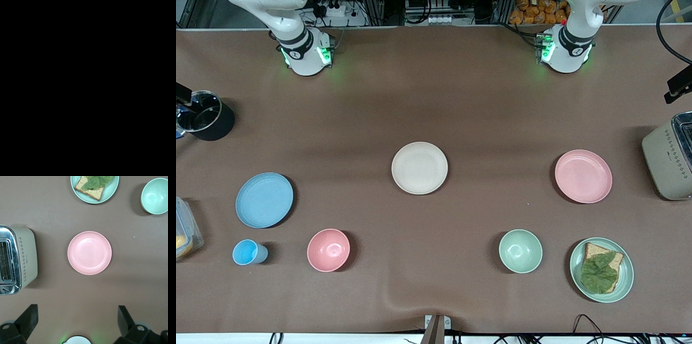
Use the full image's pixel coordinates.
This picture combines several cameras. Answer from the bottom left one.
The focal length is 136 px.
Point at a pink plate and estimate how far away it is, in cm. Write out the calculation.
Position in the image: (89, 252)
Opposite edges: (67, 253), (111, 253)
Span in pixels = 111 - 67 = 44 px
Actual span ≈ 20.3 cm
Depth = focal length × actual span / span in pixels = 136 × 20.3 / 44 = 62.7 cm
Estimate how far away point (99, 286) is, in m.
0.660
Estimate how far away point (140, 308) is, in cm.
67.4
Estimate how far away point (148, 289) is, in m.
0.656
